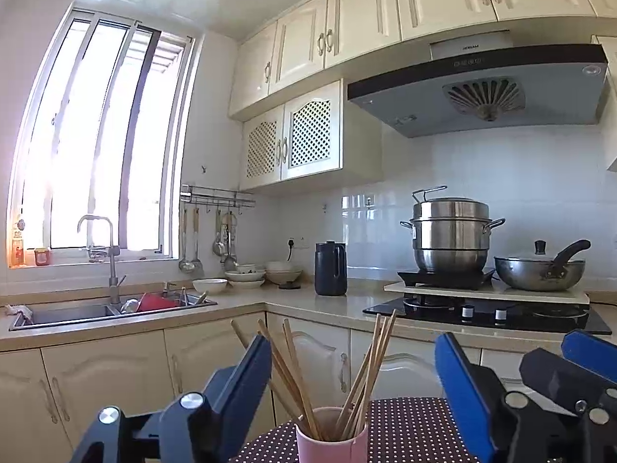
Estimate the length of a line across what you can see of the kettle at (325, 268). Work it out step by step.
True size ≈ 13.8 cm
Edge pixels: (314, 268), (346, 268)
Size in pixels = 346 - 314 = 32 px
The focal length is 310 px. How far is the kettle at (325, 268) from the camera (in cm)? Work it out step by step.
Distance = focal length · true size / size in pixels = 310 · 13.8 / 32 = 133.7 cm
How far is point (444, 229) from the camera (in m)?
0.93
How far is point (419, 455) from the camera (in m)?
0.37
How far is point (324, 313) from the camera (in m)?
0.97
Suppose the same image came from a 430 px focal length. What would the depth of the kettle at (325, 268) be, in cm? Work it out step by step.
Distance = focal length · true size / size in pixels = 430 · 13.8 / 32 = 185.4 cm
